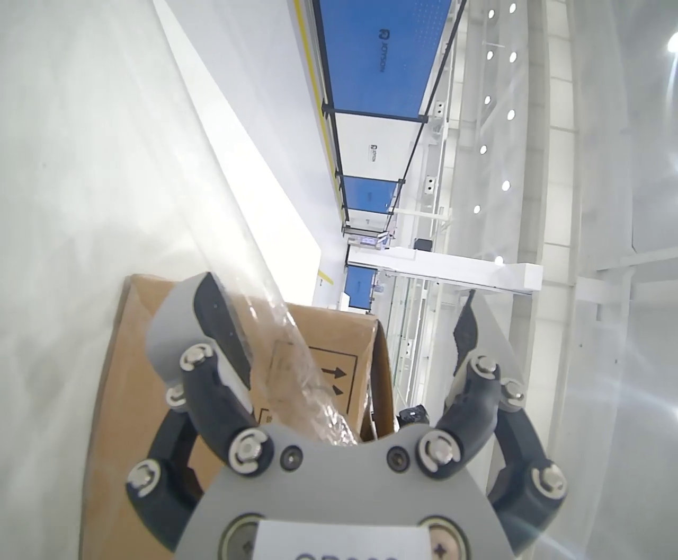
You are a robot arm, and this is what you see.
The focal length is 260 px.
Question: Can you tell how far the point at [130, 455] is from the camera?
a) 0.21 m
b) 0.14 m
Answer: b

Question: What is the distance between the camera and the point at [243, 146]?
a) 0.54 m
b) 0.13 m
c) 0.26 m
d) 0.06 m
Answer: c

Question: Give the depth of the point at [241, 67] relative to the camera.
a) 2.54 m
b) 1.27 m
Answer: b

